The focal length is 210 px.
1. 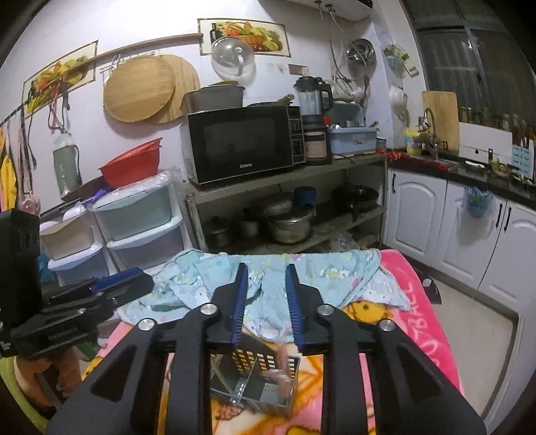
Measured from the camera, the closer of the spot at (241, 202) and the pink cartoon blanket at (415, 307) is the pink cartoon blanket at (415, 307).
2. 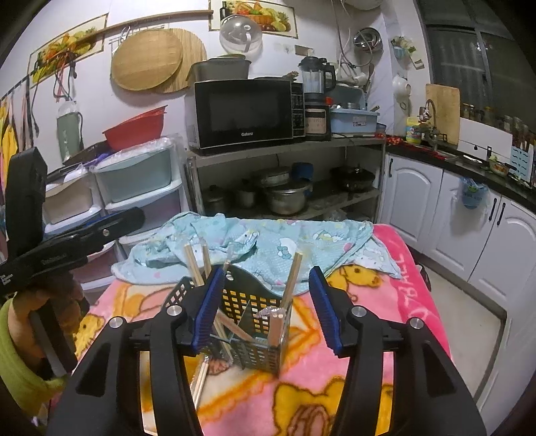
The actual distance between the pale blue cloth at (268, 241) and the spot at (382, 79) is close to 62.9 in.
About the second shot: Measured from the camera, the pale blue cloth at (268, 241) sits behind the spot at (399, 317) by 8.4 in.
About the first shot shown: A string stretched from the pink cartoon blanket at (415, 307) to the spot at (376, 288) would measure 4.7 in.
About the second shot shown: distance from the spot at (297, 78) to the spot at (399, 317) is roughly 41.3 in
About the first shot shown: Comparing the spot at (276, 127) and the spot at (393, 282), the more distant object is the spot at (276, 127).
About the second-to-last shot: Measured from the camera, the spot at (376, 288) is 17.6 in away.
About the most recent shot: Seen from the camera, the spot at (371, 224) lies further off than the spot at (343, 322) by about 20.4 in.
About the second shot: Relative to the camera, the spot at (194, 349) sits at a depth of 2.5 in.
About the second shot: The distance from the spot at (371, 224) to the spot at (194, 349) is 25.3 in.
